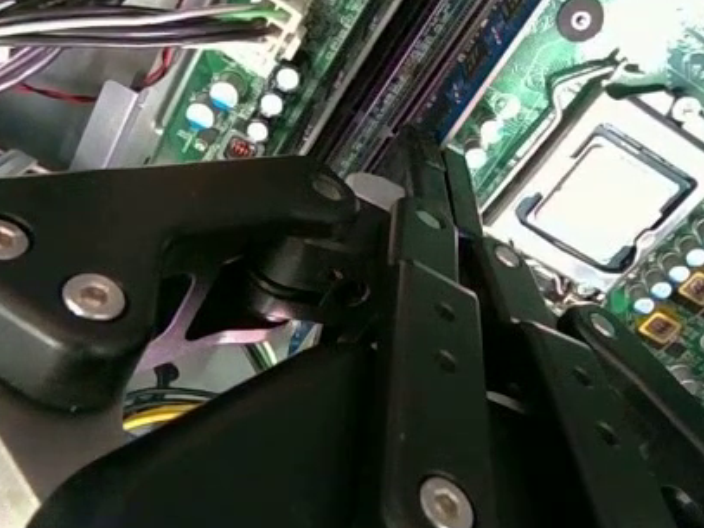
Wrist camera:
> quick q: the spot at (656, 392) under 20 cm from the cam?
yep
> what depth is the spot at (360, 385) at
~8.7 cm
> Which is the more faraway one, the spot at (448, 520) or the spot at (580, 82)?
the spot at (580, 82)
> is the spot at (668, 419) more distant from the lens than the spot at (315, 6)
nope
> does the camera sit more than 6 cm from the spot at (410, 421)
yep
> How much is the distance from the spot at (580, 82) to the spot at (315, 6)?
~7.3 cm
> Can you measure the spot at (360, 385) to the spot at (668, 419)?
~5.3 cm
